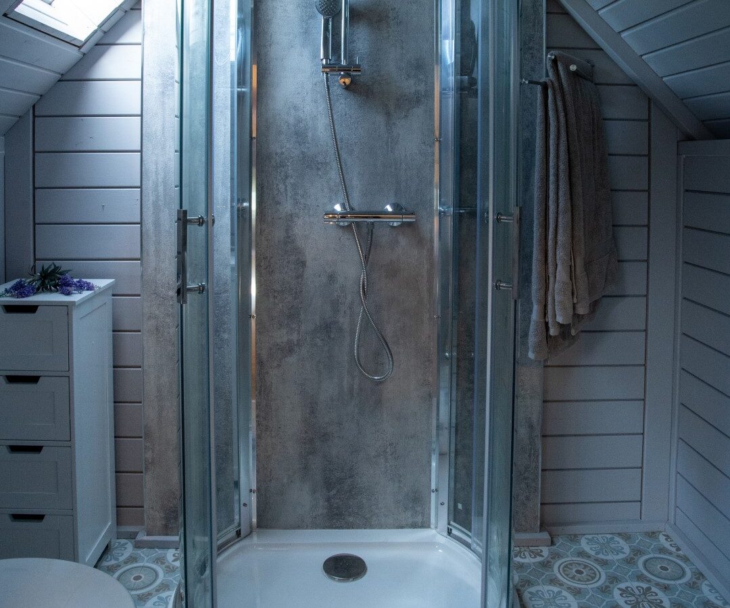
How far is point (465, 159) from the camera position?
217 centimetres

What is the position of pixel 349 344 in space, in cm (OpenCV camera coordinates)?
(-5, 13, 244)

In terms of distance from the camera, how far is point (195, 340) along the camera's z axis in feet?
5.47

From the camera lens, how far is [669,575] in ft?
7.82

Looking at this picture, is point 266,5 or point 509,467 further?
point 266,5

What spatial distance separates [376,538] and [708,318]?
4.17ft

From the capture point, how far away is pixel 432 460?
247 cm

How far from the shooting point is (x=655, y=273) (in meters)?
2.61

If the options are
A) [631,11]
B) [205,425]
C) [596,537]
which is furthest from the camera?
[596,537]

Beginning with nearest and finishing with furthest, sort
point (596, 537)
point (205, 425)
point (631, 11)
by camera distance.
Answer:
point (205, 425), point (631, 11), point (596, 537)

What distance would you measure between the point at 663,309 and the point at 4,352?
2126 mm

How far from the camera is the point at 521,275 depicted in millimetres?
2535

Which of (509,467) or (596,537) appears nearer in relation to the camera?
(509,467)

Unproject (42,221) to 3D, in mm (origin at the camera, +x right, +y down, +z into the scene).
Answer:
(-1071, -273, 2539)

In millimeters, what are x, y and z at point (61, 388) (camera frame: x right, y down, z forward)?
(-905, 253, 2273)

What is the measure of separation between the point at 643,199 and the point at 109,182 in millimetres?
1795

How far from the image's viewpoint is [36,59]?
2.25 metres

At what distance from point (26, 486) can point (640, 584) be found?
189 cm

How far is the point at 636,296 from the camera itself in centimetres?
262

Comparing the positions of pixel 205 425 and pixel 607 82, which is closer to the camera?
pixel 205 425

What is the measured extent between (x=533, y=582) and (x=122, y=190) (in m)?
1.82

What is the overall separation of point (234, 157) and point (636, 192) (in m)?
1.35

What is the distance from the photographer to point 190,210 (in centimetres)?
160
